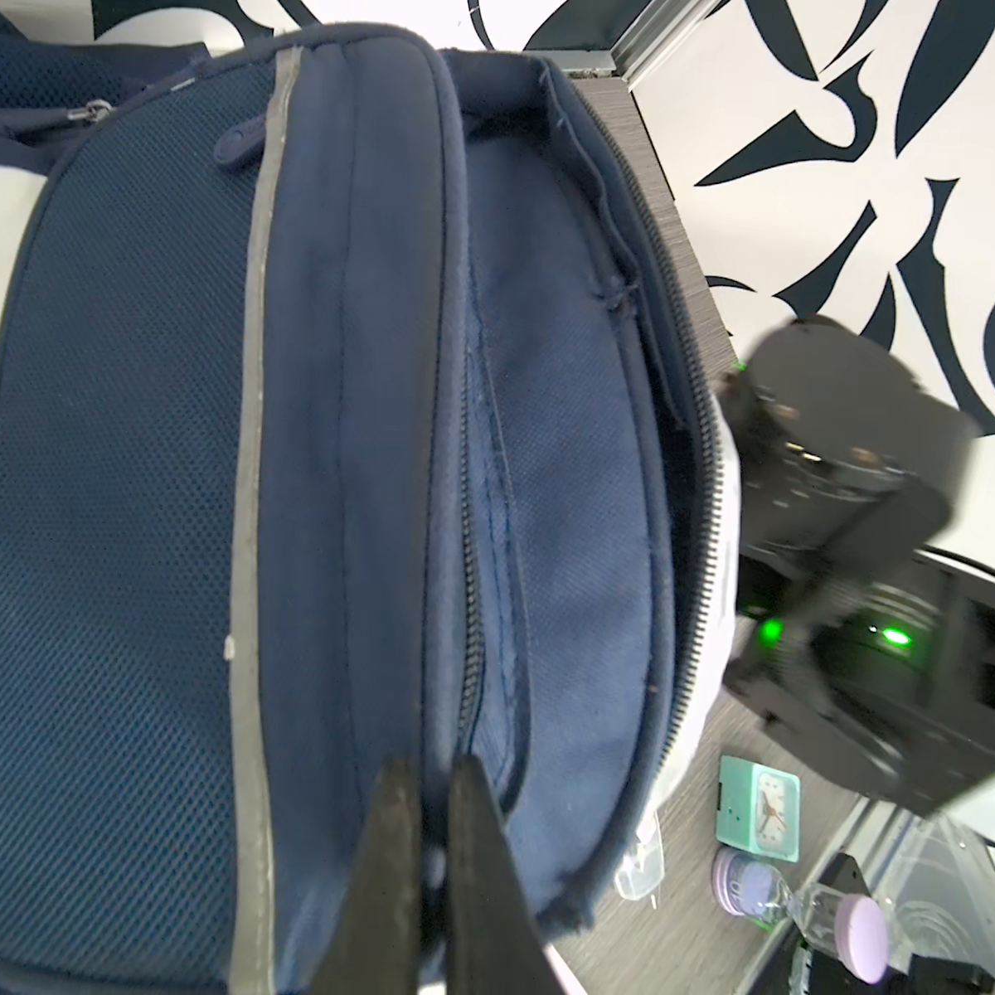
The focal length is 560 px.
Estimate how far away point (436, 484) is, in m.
0.09
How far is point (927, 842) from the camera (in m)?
0.55
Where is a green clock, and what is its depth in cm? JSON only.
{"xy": [762, 805], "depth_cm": 43.3}
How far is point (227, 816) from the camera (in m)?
0.11
